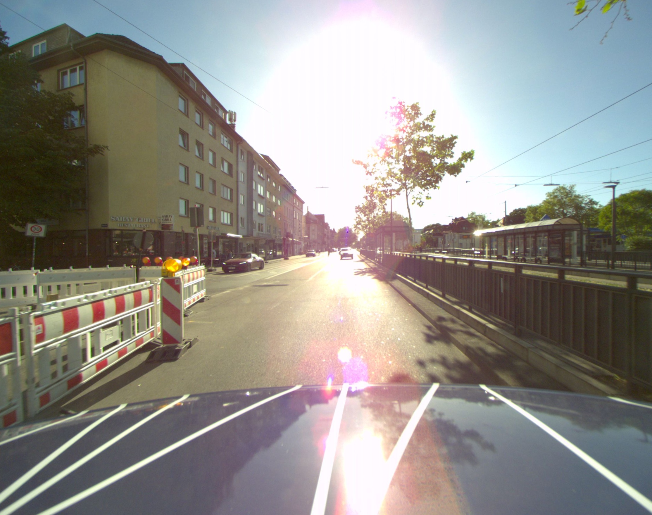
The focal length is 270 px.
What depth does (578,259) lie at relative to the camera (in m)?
15.6

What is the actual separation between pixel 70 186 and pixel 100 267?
5.07 m

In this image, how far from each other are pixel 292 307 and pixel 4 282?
7.85 meters

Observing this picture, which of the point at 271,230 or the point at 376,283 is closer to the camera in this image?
the point at 376,283

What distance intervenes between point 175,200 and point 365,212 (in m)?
16.9

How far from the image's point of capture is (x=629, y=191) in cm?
3489

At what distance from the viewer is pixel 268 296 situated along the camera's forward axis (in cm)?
982

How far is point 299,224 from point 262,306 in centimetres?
6113

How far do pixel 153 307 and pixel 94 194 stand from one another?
19.2 metres

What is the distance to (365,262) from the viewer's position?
91.2 feet

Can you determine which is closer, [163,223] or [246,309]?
[246,309]

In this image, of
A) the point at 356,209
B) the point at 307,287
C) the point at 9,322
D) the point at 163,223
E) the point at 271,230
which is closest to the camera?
the point at 9,322

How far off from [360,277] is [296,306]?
7365mm

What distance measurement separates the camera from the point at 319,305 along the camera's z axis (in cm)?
791

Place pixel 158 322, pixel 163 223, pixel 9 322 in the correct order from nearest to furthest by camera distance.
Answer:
pixel 158 322, pixel 9 322, pixel 163 223

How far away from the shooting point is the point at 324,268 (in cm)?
2183

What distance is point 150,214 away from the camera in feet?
61.9

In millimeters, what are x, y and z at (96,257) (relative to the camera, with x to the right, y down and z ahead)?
(-14436, -30, 18209)

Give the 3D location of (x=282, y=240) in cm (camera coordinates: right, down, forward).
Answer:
(-704, -296, 4576)

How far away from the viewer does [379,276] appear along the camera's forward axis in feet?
47.5

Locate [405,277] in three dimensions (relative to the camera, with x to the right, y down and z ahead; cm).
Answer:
(326, 80, 1050)

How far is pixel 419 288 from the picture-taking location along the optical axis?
8.43 metres
